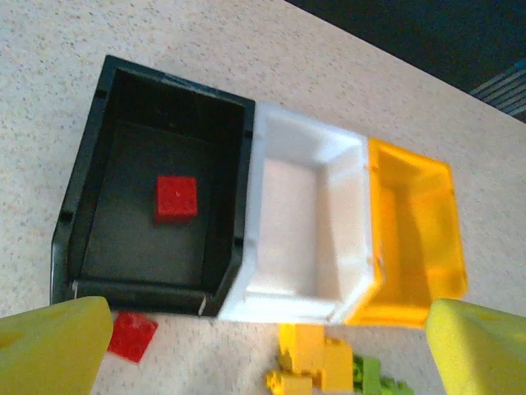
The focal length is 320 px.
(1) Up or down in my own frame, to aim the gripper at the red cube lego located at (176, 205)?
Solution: Move the gripper down.
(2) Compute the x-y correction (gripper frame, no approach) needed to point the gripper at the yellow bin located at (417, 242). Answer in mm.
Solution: Move the gripper 174 millimetres right and 143 millimetres down.
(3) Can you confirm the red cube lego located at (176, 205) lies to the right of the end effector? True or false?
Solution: False.
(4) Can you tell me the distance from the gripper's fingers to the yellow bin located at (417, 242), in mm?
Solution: I estimate 332 millimetres.
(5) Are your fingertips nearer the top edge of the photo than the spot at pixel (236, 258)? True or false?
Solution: False.
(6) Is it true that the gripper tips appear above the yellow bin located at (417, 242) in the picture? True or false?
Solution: False.
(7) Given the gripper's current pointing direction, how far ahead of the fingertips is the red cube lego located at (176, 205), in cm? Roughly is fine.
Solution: Close to 16 centimetres.
